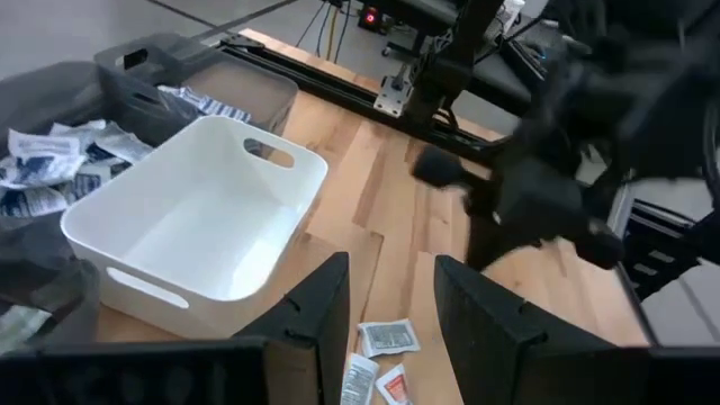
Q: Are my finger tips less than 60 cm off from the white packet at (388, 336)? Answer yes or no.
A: yes
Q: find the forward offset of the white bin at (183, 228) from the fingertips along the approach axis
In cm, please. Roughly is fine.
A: Approx. 23 cm.
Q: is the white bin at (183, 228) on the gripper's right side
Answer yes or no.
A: no
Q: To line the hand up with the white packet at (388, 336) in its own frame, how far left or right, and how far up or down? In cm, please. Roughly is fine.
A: It's 1 cm to the right and 17 cm down.
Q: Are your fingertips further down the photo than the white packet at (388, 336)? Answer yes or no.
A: No.
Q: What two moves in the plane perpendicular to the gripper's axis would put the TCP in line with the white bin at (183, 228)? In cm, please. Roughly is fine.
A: To line the gripper up with the white bin at (183, 228) in its own frame, it should move 19 cm to the left and 9 cm down.
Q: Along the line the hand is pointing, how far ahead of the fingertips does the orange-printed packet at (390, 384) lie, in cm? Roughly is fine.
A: The orange-printed packet at (390, 384): 14 cm.
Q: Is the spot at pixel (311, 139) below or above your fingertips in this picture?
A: The spot at pixel (311, 139) appears above the fingertips in the picture.
